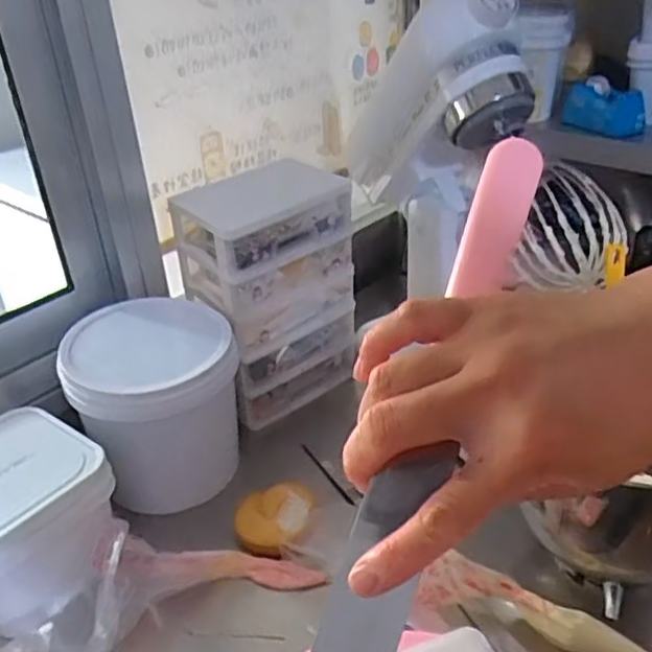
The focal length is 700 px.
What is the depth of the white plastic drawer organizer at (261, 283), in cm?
94.0
